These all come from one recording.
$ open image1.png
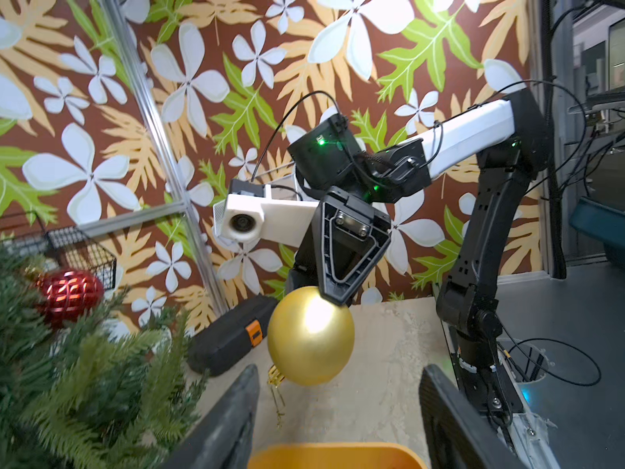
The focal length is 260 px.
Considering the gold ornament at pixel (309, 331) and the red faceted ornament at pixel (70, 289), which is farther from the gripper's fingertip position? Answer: red faceted ornament
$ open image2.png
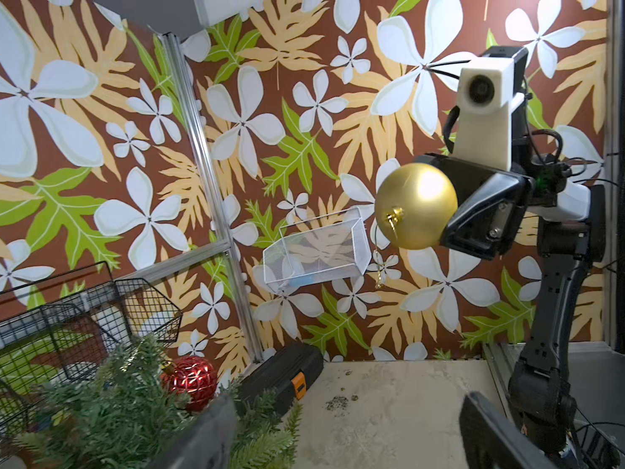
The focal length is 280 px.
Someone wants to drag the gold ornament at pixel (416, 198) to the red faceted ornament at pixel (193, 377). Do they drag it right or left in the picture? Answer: left
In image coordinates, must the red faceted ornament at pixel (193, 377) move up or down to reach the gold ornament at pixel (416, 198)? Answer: up
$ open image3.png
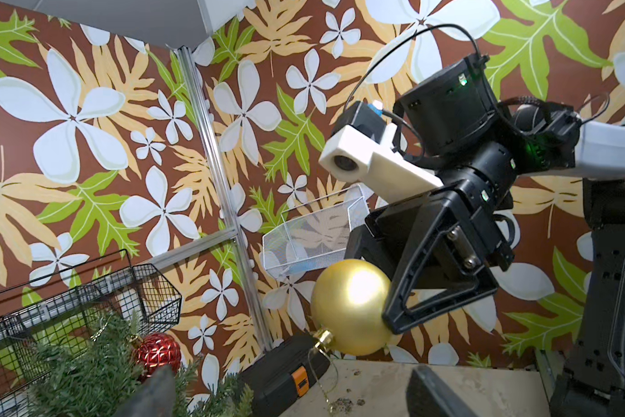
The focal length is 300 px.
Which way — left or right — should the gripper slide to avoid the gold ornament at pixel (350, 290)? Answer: left
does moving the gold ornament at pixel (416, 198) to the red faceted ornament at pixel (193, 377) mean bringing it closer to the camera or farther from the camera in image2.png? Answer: farther
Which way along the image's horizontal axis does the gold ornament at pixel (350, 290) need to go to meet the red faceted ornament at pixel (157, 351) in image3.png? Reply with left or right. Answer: left
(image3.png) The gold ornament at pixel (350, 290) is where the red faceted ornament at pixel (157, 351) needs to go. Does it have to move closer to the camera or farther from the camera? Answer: closer
